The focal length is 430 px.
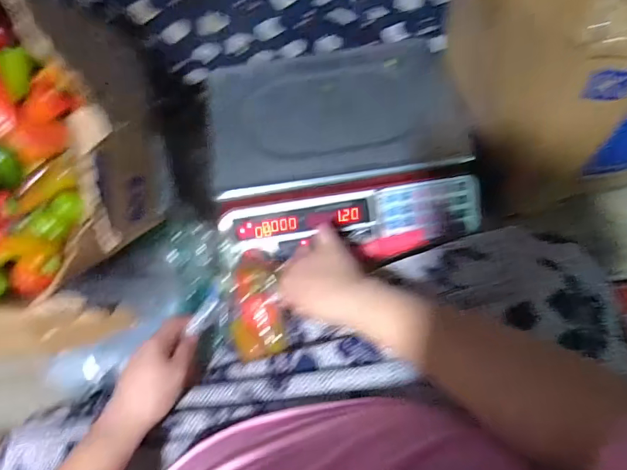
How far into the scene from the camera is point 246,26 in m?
0.597

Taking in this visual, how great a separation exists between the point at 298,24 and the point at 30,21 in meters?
0.381

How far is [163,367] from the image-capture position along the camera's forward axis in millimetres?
430

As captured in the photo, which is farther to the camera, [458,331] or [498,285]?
[498,285]

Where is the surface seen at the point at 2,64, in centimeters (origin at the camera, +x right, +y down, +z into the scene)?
(-33.2, -18.2, 45.4)

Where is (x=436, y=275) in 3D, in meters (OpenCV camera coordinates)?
(0.126, 0.041, 0.436)

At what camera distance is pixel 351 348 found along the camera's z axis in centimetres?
43.4

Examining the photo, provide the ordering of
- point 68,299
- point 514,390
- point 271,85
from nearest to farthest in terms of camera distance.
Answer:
1. point 514,390
2. point 68,299
3. point 271,85

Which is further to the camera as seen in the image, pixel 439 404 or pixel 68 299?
pixel 68 299

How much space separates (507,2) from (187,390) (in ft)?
1.735

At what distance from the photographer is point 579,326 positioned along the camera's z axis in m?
0.376

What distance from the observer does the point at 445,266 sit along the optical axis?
0.435 meters

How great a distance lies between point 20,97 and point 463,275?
0.521m

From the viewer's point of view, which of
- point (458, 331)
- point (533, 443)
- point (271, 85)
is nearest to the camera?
point (533, 443)

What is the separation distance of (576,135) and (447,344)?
0.314m

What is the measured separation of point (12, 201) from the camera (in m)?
0.457

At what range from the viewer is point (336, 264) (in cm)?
46.2

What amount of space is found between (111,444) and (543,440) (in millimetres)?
335

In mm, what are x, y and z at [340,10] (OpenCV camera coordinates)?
(38, -322, 612)

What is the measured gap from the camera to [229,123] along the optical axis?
0.619m

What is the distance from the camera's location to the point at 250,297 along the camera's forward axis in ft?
1.621

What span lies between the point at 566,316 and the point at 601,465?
163mm

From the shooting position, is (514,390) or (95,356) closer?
(514,390)
